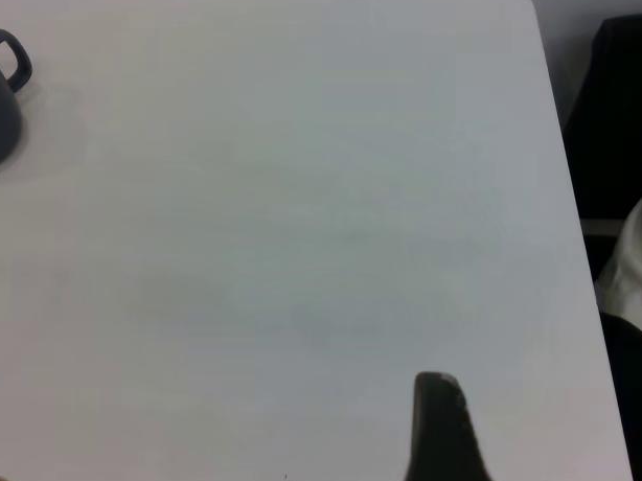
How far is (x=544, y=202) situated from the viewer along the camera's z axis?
577 mm

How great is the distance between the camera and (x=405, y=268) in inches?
20.83

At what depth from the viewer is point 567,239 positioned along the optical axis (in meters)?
0.56

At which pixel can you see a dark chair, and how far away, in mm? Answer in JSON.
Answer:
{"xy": [615, 112], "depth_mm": 924}

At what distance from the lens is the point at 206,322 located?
0.49m

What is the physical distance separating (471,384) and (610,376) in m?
0.11

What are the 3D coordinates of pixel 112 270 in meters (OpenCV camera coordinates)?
(-0.165, 0.024, 0.504)

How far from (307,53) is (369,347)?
0.32 metres

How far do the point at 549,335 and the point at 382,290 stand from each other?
0.448ft

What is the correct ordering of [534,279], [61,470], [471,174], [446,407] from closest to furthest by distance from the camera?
[446,407], [61,470], [534,279], [471,174]

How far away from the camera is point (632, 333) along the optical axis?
0.69m

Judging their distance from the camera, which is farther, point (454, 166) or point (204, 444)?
point (454, 166)

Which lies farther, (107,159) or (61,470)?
(107,159)

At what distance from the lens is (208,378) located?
0.47m

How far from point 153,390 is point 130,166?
0.663 ft

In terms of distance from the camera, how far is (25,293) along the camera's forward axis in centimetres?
48.8

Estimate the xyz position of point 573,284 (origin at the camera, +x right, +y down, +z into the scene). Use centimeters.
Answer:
(21.1, 3.7, 53.6)

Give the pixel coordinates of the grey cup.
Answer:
(0,101)

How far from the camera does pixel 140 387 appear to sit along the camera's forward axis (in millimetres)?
460
